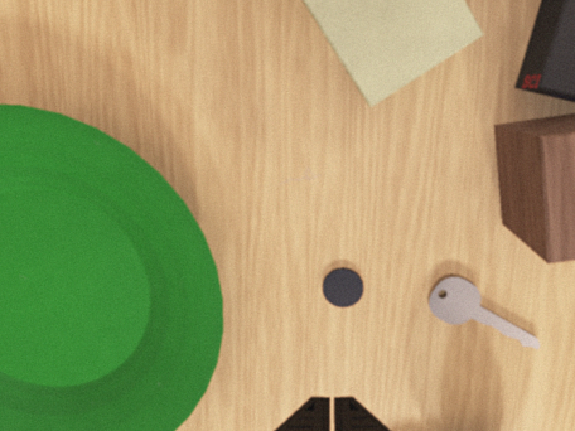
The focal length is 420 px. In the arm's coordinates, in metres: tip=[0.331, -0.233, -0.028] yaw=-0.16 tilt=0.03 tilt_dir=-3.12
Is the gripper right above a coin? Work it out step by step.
Coin: pixel (343, 287)
Spot straight below the gripper: (334, 333)
Error right in the image ≈ 0.003 m
Error up in the image ≈ 0.023 m
Image right, in the arm's axes = (cos(yaw), sin(yaw)) = (cos(-0.16), sin(-0.16)) = (0.987, -0.159)
Image up, in the arm's axes = (-sin(yaw), cos(yaw)) = (0.159, 0.987)
Move = error right * image right + error up * image up = 0.003 * (0.987, -0.159) + 0.023 * (0.159, 0.987) = (0.007, 0.022) m
New position = tip + move = (0.331, -0.233) + (0.007, 0.022) = (0.338, -0.211) m
Distance to move = sqrt(0.007^2 + 0.022^2) = 0.023 m
Lined up (within 0.02 m)? 0.023 >= 0.02, so no
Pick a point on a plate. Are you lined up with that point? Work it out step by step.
Plate: pixel (86, 298)
Spot straight below the gripper: (334, 333)
Error right in the image ≈ -0.110 m
Error up in the image ≈ 0.018 m
Image right, in the arm's axes = (cos(yaw), sin(yaw)) = (cos(-0.16), sin(-0.16)) = (0.987, -0.159)
Image up, in the arm's axes = (-sin(yaw), cos(yaw)) = (0.159, 0.987)
Move = error right * image right + error up * image up = -0.110 * (0.987, -0.159) + 0.018 * (0.159, 0.987) = (-0.106, 0.035) m
New position = tip + move = (0.331, -0.233) + (-0.106, 0.035) = (0.225, -0.198) m
Distance to move = sqrt((-0.106)^2 + 0.035^2) = 0.112 m
Lined up (within 0.02 m)? 0.112 >= 0.02, so no
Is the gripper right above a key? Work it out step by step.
Key: pixel (468, 306)
Spot straight below the gripper: (334, 333)
Error right in the image ≈ 0.058 m
Error up in the image ≈ 0.015 m
Image right, in the arm's axes = (cos(yaw), sin(yaw)) = (cos(-0.16), sin(-0.16)) = (0.987, -0.159)
Image up, in the arm's axes = (-sin(yaw), cos(yaw)) = (0.159, 0.987)
Move = error right * image right + error up * image up = 0.058 * (0.987, -0.159) + 0.015 * (0.159, 0.987) = (0.060, 0.006) m
New position = tip + move = (0.331, -0.233) + (0.060, 0.006) = (0.391, -0.227) m
Distance to move = sqrt(0.060^2 + 0.006^2) = 0.060 m
Lined up (within 0.02 m)? 0.060 >= 0.02, so no
